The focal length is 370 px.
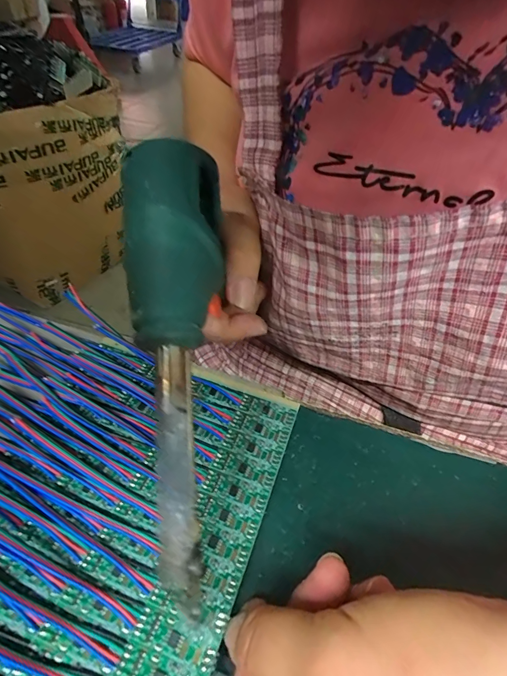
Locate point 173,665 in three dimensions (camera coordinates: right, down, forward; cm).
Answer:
(-3.0, 12.1, 13.8)

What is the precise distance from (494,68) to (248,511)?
0.208 m

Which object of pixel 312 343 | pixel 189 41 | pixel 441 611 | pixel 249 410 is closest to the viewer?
pixel 441 611

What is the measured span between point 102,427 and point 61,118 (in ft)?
3.635

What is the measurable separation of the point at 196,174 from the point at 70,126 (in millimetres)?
1121

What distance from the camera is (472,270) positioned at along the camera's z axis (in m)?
0.167

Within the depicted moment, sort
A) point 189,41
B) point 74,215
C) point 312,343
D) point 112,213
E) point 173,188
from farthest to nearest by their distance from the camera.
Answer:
point 112,213, point 74,215, point 189,41, point 312,343, point 173,188

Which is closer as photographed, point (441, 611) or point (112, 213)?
point (441, 611)

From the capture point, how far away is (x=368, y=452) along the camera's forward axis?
0.211 metres

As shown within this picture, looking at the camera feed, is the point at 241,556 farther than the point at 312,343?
No

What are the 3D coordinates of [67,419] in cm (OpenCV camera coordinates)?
(-10.0, 4.4, 19.9)

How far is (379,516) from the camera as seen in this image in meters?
0.187

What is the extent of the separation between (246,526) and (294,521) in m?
0.026

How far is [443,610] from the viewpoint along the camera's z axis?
0.096m

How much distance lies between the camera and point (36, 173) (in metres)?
1.035

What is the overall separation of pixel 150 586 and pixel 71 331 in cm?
15.8

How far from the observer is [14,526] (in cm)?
16.5

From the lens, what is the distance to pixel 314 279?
0.640 ft

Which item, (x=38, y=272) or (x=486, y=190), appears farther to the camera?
(x=38, y=272)

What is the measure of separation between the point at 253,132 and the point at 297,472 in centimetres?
18.9

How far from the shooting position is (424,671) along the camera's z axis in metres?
0.085

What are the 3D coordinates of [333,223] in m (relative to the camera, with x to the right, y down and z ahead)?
(0.036, -0.051, 0.165)

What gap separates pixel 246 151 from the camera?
0.213m
